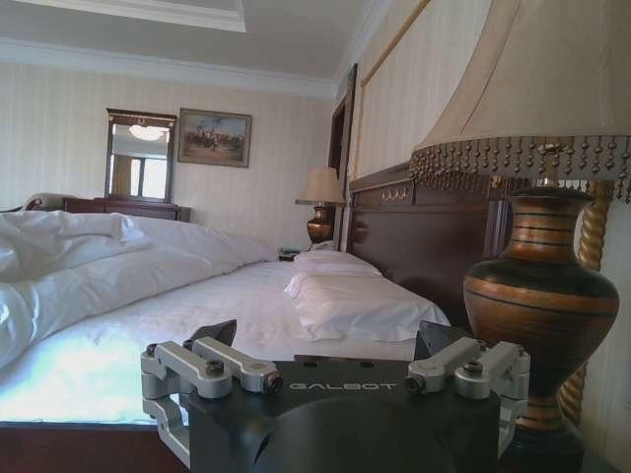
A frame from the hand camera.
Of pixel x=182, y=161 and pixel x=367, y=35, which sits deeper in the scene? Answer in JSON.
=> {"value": "pixel x=182, y=161"}
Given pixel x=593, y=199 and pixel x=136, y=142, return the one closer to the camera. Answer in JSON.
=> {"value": "pixel x=593, y=199"}
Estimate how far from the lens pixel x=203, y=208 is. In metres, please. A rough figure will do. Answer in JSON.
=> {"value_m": 4.4}
